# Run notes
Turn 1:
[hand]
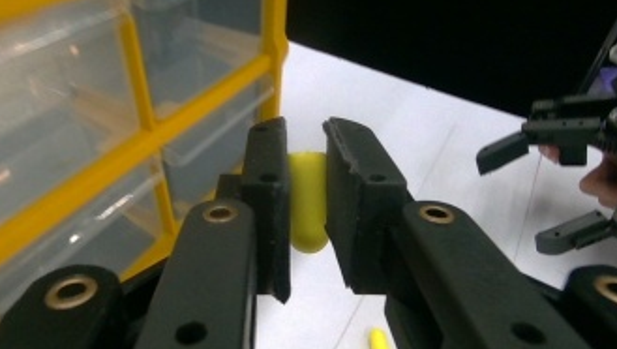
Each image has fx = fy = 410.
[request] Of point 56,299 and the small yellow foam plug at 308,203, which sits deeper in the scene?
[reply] Probably the small yellow foam plug at 308,203.
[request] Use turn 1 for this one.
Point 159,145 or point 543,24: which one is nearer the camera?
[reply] Point 159,145 sits closer.
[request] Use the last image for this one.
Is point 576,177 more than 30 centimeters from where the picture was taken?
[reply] yes
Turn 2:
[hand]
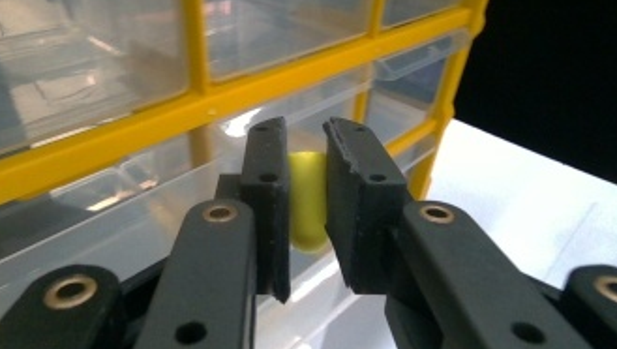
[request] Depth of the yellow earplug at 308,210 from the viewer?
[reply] 10.0 centimeters from the camera.
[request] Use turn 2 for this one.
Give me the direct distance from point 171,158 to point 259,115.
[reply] Close to 4.9 centimeters.
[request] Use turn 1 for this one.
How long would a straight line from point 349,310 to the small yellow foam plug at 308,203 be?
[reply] It comes to 21.5 centimeters.
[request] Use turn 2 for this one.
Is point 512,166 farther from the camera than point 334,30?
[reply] yes
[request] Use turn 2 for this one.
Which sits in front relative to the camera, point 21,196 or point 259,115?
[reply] I'd say point 21,196.
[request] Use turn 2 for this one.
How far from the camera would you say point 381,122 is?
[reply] Estimated at 31.3 centimeters.
